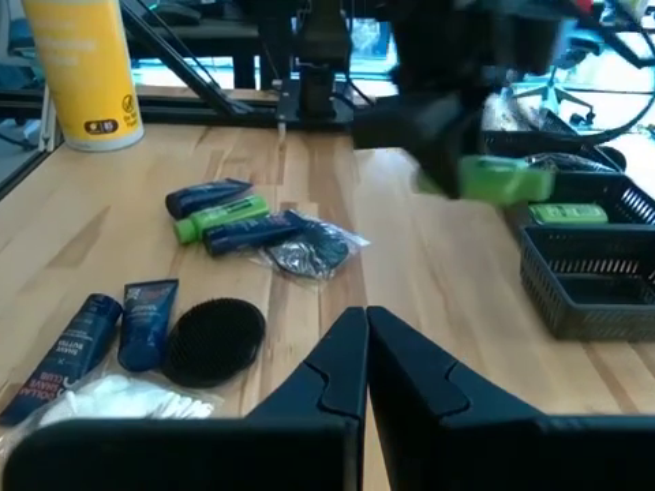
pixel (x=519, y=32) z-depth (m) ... 0.258
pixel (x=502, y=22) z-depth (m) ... 0.259
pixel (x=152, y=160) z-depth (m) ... 0.596
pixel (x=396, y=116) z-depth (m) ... 0.247
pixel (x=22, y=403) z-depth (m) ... 0.293
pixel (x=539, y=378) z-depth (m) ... 0.342
